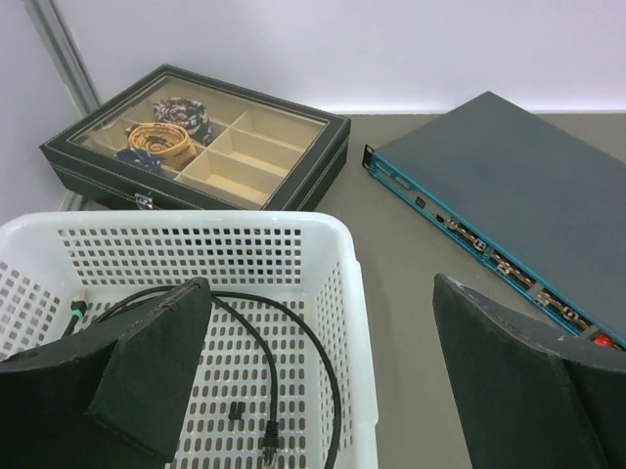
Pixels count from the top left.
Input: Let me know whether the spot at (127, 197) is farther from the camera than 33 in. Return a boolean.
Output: False
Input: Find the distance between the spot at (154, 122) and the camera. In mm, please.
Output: 546 mm.
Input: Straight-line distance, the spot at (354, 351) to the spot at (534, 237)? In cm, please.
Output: 29.9 cm.
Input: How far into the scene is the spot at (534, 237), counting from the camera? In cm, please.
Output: 46.3 cm.
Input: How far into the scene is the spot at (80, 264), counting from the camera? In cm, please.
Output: 41.4 cm.
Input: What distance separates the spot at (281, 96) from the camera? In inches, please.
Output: 27.3 in.
